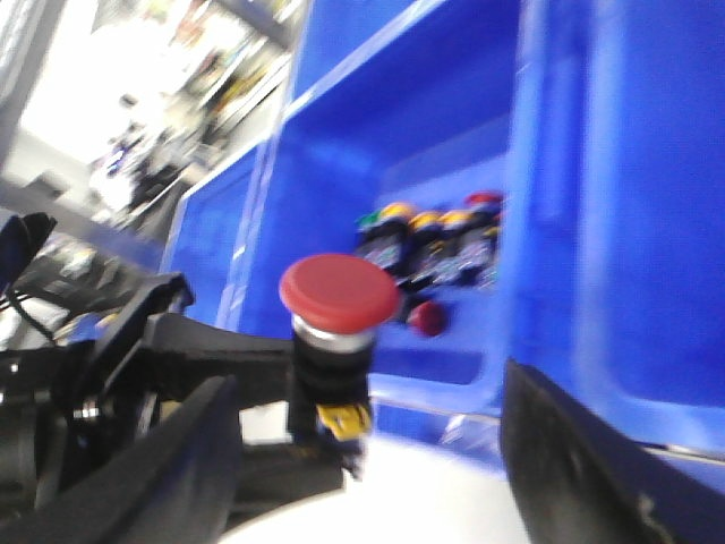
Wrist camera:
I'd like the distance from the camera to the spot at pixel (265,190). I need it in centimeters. Estimated at 69 centimeters.
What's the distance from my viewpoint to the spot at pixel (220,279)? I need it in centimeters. Somewhere near 107 centimeters.
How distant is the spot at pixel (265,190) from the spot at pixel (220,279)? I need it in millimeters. Around 431 millimeters.
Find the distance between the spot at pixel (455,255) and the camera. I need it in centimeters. It's about 56 centimeters away.
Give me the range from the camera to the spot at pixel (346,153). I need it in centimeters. It's about 73 centimeters away.
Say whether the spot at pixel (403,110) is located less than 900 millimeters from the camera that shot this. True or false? True
